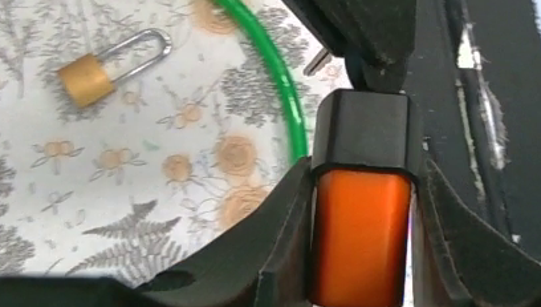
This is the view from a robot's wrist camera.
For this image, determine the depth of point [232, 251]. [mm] 91 millimeters
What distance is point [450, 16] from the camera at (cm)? 40.9 centimeters
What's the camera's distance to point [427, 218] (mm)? 101 millimeters
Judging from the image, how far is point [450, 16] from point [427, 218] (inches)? 13.6 inches
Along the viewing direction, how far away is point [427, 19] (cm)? 41.1 centimeters
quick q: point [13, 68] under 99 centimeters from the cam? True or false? true
